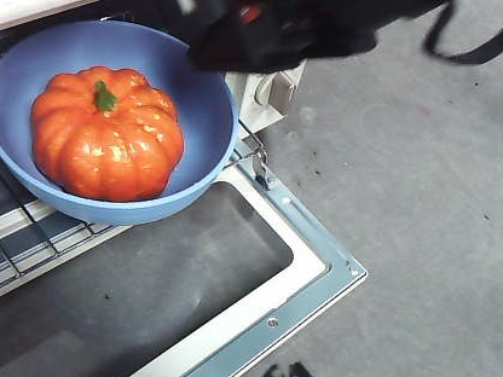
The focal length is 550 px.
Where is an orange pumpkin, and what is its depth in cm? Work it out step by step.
Location: (107, 133)
Endpoints: (33, 134), (180, 134)
Apparent span = 180 - 33 = 147 px
Physical span ≈ 7.8 cm
Depth = focal length * physical span / apparent span = 550 * 7.8 / 147 = 29.2 cm
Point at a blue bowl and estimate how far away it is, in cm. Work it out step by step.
Location: (113, 44)
Endpoints: (21, 42), (198, 196)
Apparent span = sqrt((198 - 21)^2 + (196 - 42)^2) = 235 px
Physical span ≈ 13.5 cm
Depth = focal length * physical span / apparent span = 550 * 13.5 / 235 = 31.6 cm
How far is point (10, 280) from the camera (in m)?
0.355
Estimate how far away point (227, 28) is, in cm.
27.3
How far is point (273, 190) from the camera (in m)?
0.447
